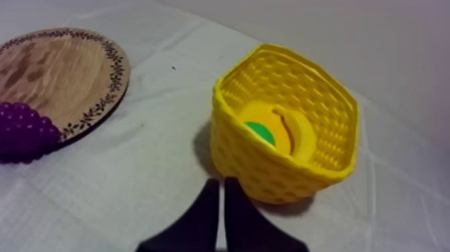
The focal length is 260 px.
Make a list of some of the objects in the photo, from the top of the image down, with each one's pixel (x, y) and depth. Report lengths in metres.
1. yellow basket: [275, 74], 0.404 m
2. round wooden board: [73, 78], 0.345 m
3. green toy: [261, 130], 0.388 m
4. purple toy grapes: [23, 131], 0.213 m
5. yellow toy banana: [303, 137], 0.375 m

